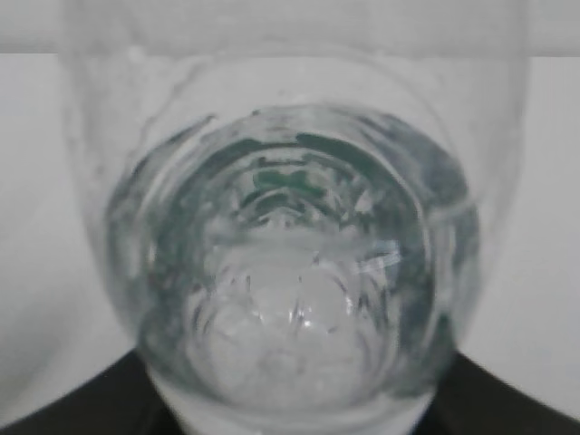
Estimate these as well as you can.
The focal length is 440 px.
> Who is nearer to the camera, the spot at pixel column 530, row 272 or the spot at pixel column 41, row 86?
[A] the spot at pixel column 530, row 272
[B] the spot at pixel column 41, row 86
A
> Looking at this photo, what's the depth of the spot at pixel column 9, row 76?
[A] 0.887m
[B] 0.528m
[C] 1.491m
B
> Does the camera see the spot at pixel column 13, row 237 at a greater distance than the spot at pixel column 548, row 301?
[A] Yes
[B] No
A
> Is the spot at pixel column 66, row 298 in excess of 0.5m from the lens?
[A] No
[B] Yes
A
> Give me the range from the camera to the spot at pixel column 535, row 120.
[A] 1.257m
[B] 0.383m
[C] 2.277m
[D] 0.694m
B
